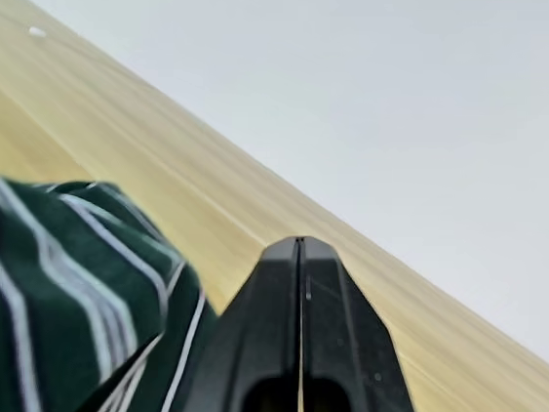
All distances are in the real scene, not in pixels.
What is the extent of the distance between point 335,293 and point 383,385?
1.9 centimetres

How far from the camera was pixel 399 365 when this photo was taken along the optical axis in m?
0.055

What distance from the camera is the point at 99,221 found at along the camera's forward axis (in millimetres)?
211

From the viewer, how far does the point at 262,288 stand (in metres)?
0.065

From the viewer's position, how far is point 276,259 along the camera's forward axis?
0.243ft

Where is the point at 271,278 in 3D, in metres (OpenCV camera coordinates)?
(-0.001, 0.017, 0.067)

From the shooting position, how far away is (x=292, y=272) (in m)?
0.070

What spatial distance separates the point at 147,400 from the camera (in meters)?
0.156

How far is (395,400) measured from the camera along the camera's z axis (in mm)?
50

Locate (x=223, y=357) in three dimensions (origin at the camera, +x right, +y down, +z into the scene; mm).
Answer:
(-10, 29, 56)

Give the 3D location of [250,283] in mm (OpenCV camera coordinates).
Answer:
(-6, 18, 67)

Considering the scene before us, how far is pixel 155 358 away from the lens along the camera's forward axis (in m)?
0.171

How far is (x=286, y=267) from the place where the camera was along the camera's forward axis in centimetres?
7.1
